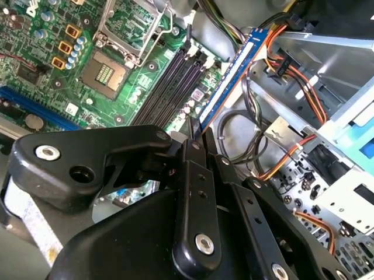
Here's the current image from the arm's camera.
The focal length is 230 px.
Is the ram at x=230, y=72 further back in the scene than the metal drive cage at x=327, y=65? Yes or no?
no
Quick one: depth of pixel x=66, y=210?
0.066 metres
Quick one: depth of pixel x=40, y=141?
0.070 metres
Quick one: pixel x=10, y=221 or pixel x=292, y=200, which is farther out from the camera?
pixel x=292, y=200
